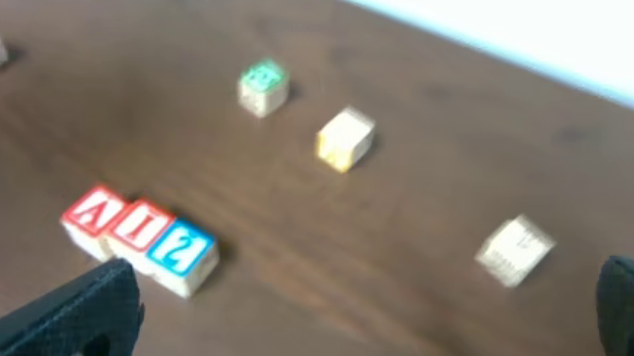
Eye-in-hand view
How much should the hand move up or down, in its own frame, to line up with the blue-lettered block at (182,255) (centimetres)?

down by 11.9

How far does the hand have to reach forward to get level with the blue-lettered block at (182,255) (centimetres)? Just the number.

15.2

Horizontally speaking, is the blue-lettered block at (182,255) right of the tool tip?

no

